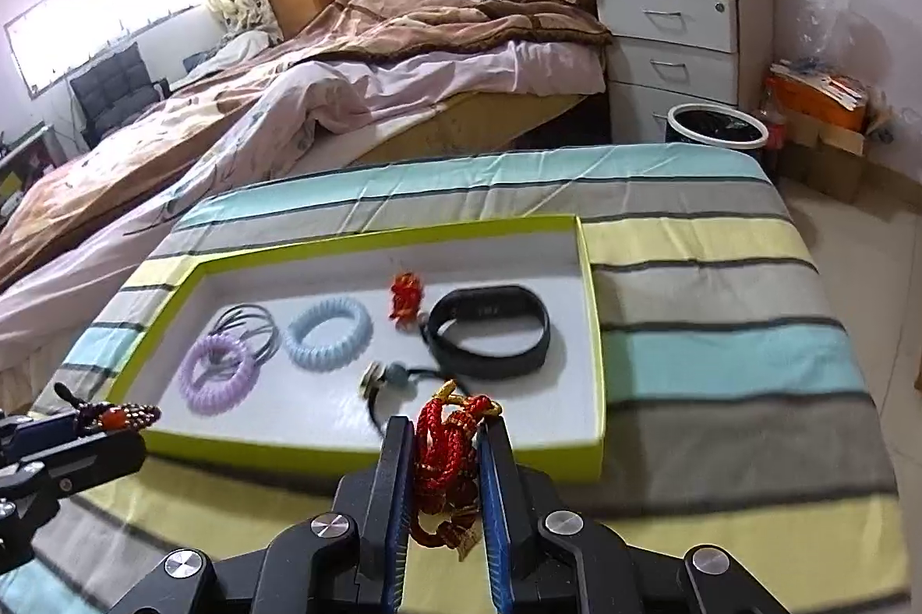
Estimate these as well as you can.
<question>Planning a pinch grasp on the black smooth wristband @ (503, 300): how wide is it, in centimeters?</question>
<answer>I'd put it at 7cm.</answer>
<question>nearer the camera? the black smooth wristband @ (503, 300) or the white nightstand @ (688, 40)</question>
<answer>The black smooth wristband is closer to the camera.</answer>
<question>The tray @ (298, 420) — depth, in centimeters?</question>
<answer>It's 24cm away.</answer>
